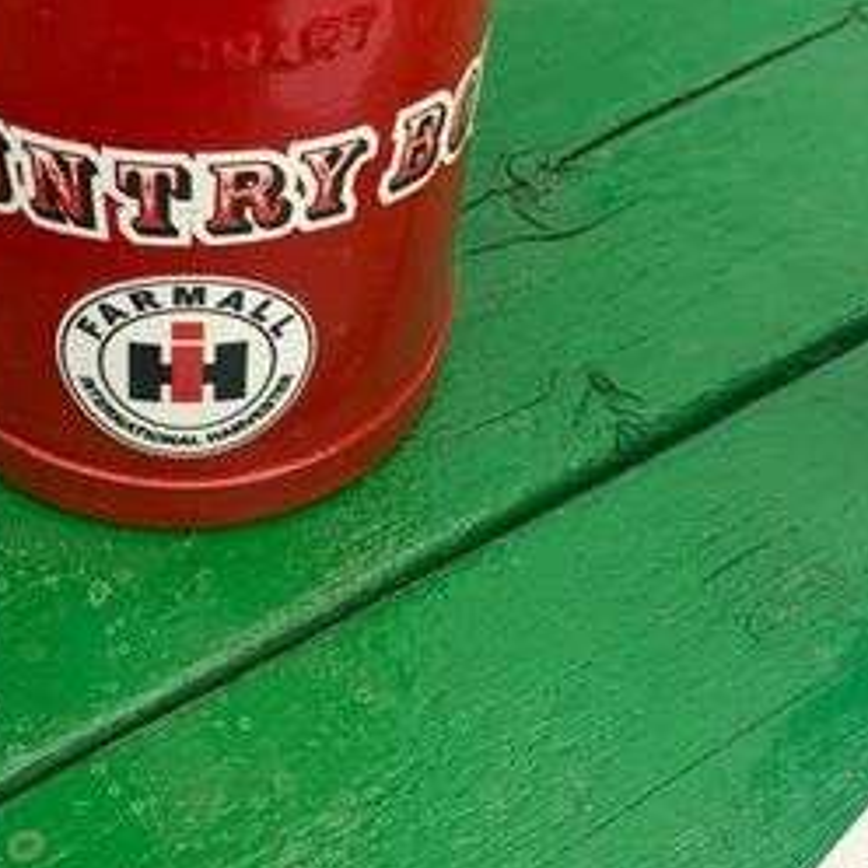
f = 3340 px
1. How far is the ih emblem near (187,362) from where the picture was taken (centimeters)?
52.6 centimeters
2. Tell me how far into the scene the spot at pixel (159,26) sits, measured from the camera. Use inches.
19.4 inches
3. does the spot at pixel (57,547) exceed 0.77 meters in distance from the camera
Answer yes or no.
no
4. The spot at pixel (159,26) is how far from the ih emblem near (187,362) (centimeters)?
6.3 centimeters
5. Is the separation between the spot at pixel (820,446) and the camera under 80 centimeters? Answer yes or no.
yes
